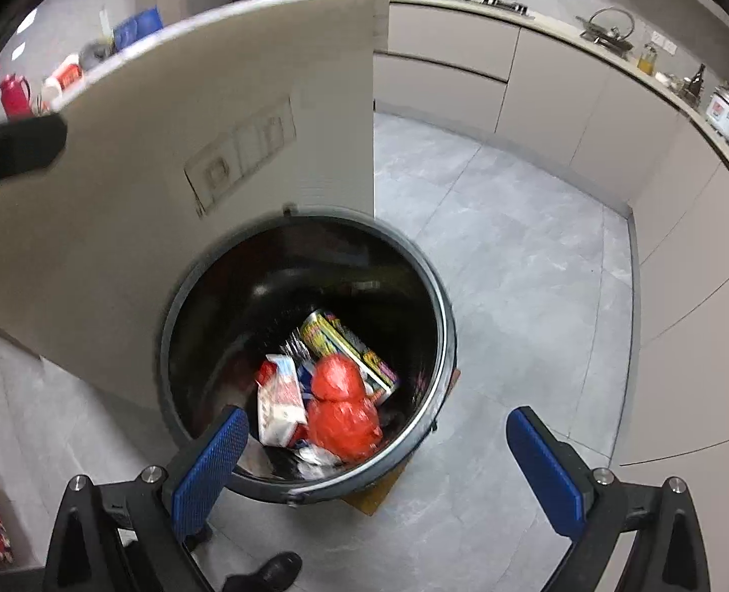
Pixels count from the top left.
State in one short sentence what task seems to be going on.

The gripper seems to be putting trash into a bin in a kitchen.

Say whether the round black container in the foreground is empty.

No, it has items inside.

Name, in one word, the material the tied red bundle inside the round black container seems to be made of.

Plastic

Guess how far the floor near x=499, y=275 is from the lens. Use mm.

about 1042mm

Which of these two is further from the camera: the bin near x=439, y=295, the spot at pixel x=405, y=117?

the spot at pixel x=405, y=117

